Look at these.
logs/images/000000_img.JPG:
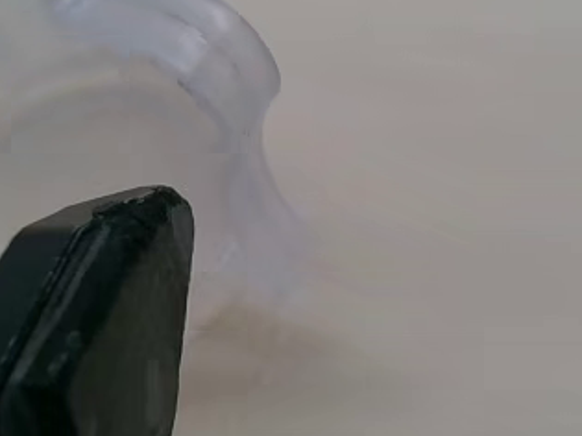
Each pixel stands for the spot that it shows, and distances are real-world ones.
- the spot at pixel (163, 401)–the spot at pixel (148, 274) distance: 1.5 cm
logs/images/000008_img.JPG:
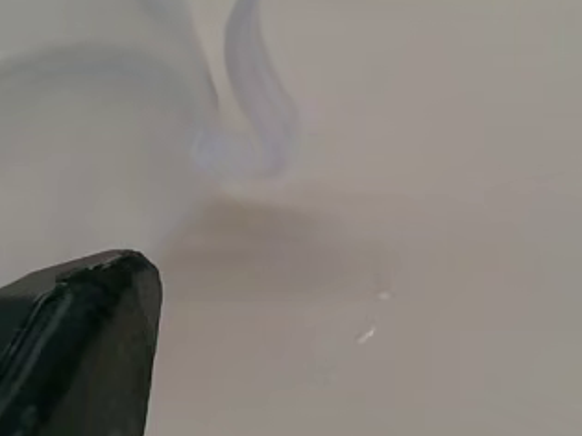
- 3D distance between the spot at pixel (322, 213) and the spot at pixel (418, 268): 2.7 cm
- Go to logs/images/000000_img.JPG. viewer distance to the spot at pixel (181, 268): 9.6 cm
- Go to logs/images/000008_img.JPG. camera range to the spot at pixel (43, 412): 6.3 cm
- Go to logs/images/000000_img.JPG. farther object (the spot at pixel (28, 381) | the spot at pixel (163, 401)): the spot at pixel (163, 401)
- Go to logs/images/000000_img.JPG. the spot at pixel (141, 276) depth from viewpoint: 7.6 cm
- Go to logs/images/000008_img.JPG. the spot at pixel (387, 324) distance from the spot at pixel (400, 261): 1.8 cm
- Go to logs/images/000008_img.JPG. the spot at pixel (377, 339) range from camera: 15.9 cm
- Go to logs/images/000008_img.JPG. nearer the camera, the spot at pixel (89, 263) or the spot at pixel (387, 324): the spot at pixel (89, 263)
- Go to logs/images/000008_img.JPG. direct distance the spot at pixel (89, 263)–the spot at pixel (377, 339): 8.4 cm
